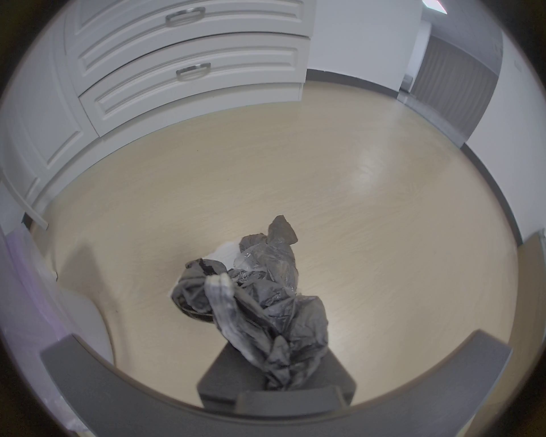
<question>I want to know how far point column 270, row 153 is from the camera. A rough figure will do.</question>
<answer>Close to 31 cm.</answer>
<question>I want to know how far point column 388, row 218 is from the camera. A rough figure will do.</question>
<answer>Close to 23 cm.</answer>
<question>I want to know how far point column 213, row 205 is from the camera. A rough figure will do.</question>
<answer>Close to 23 cm.</answer>
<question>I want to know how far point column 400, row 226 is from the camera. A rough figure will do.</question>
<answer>Close to 22 cm.</answer>
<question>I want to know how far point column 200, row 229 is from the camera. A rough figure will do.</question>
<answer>Close to 21 cm.</answer>
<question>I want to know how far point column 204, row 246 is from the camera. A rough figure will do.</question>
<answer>Close to 20 cm.</answer>
